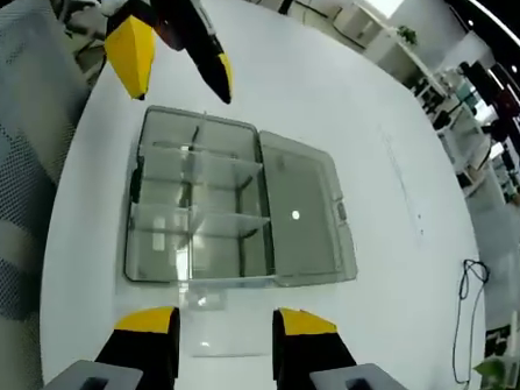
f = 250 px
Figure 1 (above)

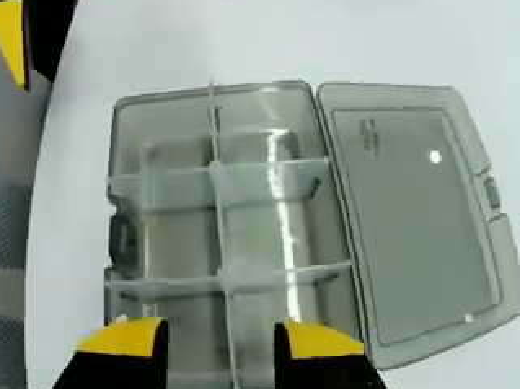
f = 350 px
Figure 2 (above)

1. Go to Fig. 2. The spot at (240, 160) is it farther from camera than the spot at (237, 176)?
yes
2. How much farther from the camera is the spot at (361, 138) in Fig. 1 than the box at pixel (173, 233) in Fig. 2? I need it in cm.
25.2 centimetres
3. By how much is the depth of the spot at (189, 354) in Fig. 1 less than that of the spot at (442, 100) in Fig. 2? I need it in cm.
4.2 centimetres
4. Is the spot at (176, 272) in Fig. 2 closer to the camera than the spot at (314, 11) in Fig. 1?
yes
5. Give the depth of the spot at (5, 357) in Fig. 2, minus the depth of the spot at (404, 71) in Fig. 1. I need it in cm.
-285.0 centimetres
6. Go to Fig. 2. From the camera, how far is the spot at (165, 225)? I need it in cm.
about 20.4 centimetres
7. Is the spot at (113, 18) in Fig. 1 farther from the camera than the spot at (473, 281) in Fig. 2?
no
